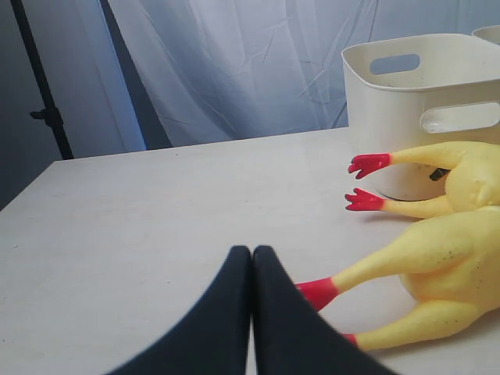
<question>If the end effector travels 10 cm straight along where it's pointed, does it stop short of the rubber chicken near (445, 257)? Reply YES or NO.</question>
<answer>YES.</answer>
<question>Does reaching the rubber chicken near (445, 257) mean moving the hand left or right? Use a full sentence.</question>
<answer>The rubber chicken near (445, 257) is positioned to the gripper's right.</answer>
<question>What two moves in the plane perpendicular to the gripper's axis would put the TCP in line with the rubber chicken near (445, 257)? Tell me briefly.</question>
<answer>You'd move 13.9 cm to the right and 8.4 cm down.</answer>
